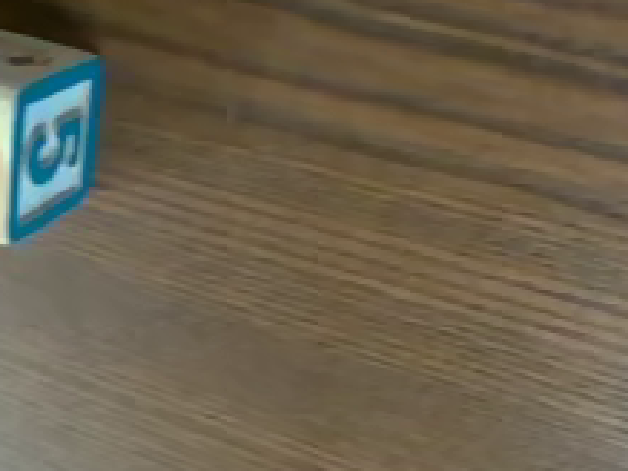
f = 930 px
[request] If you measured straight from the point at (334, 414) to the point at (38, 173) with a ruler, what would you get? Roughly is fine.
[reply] 7 centimeters
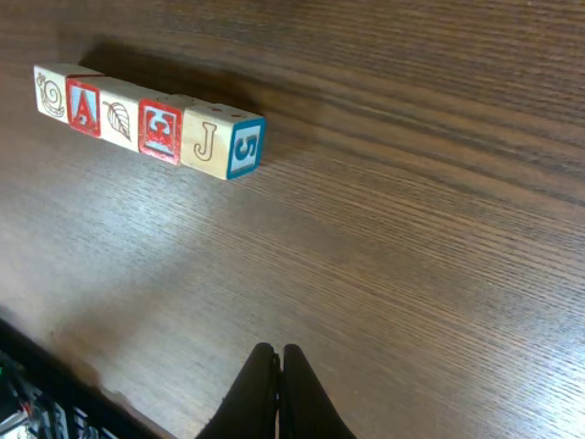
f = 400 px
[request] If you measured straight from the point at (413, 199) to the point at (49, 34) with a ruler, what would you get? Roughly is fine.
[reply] 27 centimeters
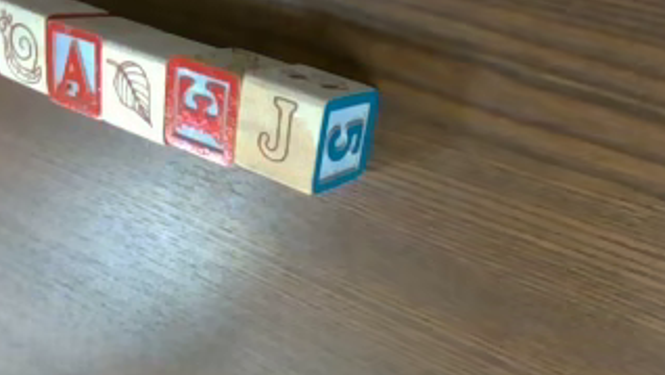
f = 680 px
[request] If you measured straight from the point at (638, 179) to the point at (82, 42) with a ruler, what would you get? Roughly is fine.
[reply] 19 centimeters
